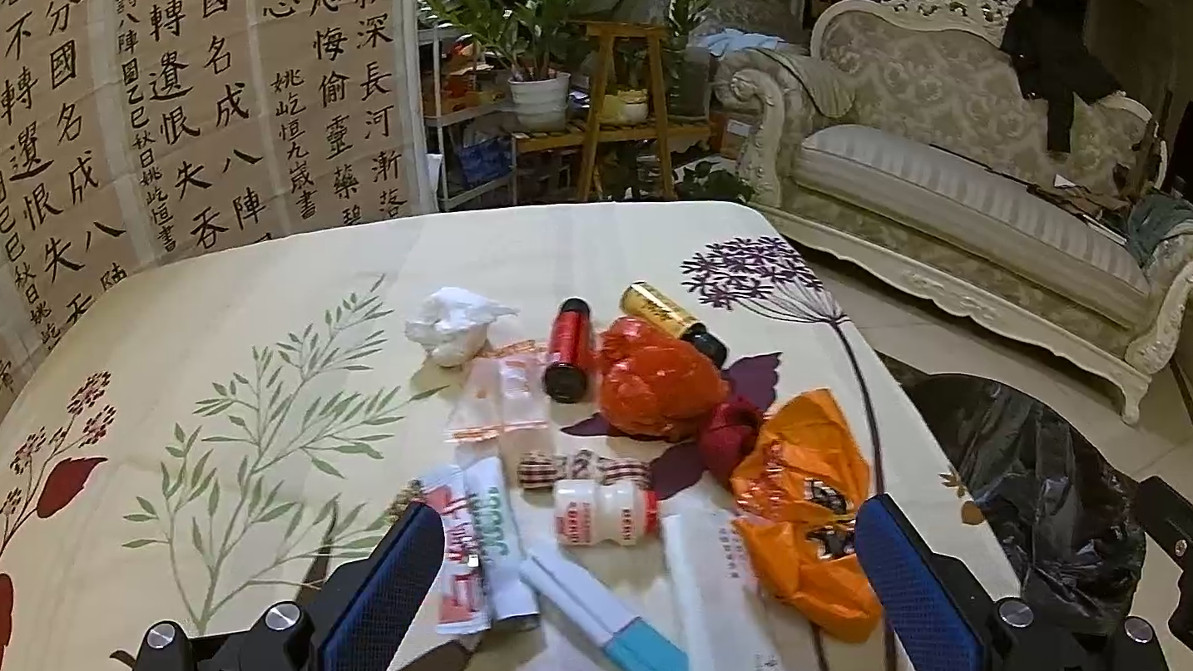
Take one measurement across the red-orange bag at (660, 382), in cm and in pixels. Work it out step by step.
Actual size ≈ 4.8 cm
Endpoints: (652, 439), (668, 333)
Size in the image = sqrt((668 - 652)^2 + (439 - 333)^2) = 107 px
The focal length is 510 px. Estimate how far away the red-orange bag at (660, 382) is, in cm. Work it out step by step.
Depth = focal length * actual size / size in the image = 510 * 4.8 / 107 = 22.9 cm
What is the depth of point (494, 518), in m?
0.189
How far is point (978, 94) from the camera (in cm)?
147.1
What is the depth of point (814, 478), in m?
0.174
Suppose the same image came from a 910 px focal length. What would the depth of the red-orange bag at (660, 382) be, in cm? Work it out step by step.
Depth = focal length * actual size / size in the image = 910 * 4.8 / 107 = 40.8 cm
